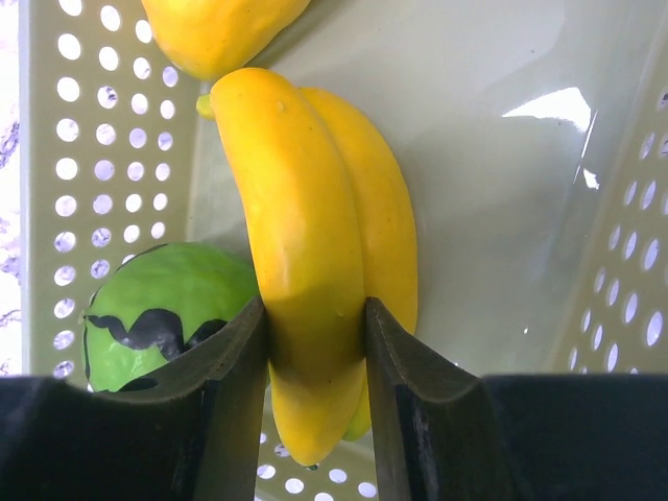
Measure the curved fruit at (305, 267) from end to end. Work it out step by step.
True span ≈ 13.4 cm
Endpoints: (265, 70), (341, 437)
Span in the image = √((341 - 265)² + (437 - 70)²) = 375 px
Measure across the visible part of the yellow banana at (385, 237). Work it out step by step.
True span ≈ 9.9 cm
Endpoints: (341, 97), (414, 329)
Span in the image = √((414 - 341)² + (329 - 97)²) = 243 px
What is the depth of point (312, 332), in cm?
12.8
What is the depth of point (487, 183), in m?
0.17
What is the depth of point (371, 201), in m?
0.14
